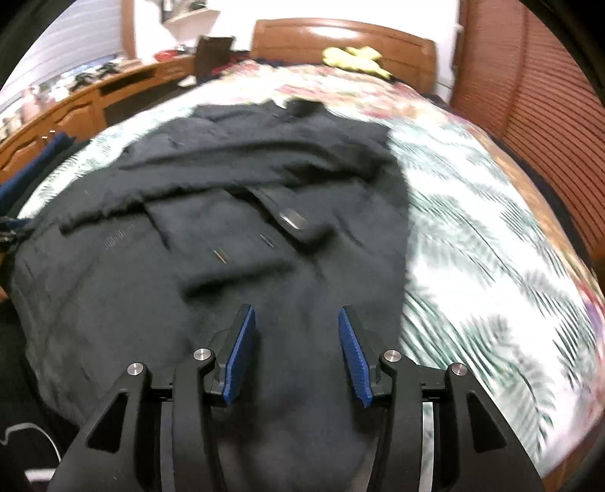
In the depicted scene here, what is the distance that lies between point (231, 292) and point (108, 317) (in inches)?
3.92

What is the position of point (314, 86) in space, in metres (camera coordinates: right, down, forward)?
(0.090, -0.825, 0.947)

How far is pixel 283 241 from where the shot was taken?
18.7 cm

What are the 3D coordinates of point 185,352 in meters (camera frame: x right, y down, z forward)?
(-0.066, 0.060, 0.117)

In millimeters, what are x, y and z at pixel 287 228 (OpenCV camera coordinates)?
(-7, -19, 187)

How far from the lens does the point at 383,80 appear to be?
117.0cm

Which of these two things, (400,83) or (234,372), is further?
(400,83)

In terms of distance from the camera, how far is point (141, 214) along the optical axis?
0.673 feet

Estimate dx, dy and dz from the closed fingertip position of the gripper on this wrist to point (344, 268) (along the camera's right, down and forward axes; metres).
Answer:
(0.034, -0.024, 0.038)

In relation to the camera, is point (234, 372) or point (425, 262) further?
point (425, 262)

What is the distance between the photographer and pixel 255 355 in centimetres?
12.1

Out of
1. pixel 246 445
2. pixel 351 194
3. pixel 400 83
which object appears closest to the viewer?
pixel 246 445

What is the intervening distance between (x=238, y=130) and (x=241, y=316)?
1.355 feet

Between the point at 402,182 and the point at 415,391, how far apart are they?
0.759 ft

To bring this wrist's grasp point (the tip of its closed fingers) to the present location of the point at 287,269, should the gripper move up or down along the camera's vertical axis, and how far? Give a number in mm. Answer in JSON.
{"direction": "up", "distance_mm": 24}

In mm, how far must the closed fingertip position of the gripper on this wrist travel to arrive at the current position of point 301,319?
12

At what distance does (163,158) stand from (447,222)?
0.370 metres

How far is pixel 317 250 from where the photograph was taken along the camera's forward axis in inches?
7.12

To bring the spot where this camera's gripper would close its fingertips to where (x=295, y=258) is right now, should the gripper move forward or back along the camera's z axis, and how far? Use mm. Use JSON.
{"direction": "forward", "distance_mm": 46}

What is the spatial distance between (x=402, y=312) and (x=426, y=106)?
35.76 inches

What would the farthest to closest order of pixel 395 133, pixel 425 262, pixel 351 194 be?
pixel 395 133, pixel 351 194, pixel 425 262

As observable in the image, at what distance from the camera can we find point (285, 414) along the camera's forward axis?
0.100 m

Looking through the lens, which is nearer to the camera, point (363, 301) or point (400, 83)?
point (363, 301)

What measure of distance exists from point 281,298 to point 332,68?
1661 millimetres

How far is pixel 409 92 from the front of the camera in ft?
3.619

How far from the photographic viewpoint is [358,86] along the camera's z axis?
3.391ft

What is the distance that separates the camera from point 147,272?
0.501 feet
